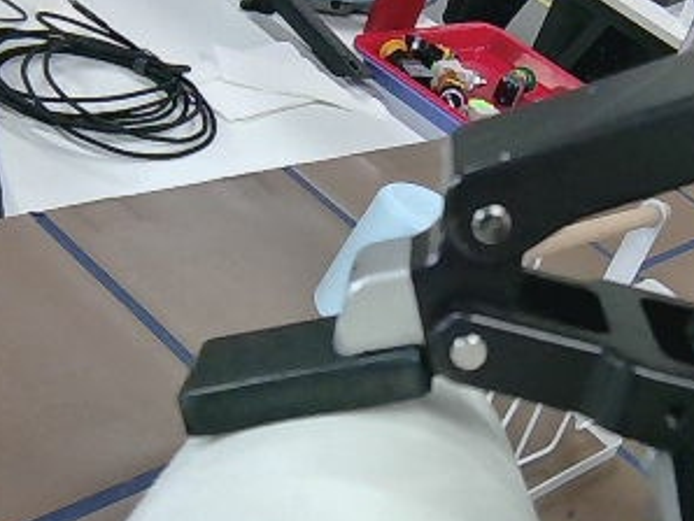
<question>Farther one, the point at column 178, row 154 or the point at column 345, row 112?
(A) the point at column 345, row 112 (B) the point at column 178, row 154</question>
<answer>A</answer>
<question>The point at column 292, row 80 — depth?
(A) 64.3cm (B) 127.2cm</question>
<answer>B</answer>
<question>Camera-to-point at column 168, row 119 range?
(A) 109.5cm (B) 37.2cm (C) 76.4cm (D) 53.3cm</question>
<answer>A</answer>
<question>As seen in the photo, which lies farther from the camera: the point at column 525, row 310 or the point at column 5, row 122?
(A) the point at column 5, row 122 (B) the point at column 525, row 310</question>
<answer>A</answer>
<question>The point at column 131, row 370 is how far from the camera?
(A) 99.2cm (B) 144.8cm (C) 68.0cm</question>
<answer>C</answer>
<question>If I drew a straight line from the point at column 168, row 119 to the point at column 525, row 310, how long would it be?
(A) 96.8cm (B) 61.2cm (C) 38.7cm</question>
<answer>A</answer>
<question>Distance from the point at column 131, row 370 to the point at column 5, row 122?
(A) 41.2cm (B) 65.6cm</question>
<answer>A</answer>
